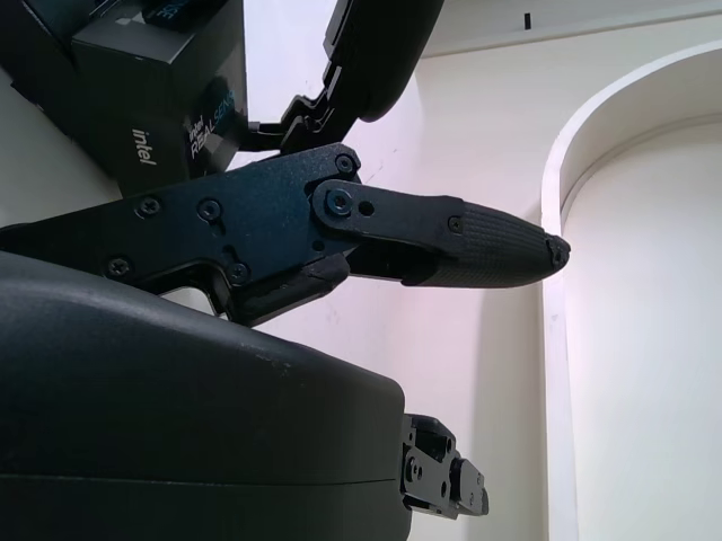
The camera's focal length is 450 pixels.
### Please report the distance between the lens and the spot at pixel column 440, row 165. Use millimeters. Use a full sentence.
The z-distance from the camera to the spot at pixel column 440, row 165 is 1041 millimeters.

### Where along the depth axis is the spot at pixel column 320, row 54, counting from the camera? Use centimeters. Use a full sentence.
The camera is separated from the spot at pixel column 320, row 54 by 48.0 centimeters.

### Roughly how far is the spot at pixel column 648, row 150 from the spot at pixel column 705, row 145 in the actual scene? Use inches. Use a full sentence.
In the real scene, the spot at pixel column 648, row 150 and the spot at pixel column 705, row 145 are separated by 3.4 inches, point to point.

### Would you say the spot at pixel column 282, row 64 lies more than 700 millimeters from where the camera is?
no

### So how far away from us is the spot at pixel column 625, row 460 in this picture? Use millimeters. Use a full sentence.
The spot at pixel column 625, row 460 sits 566 millimeters from the camera.

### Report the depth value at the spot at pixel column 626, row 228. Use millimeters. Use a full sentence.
The spot at pixel column 626, row 228 has a depth from the camera of 742 millimeters.

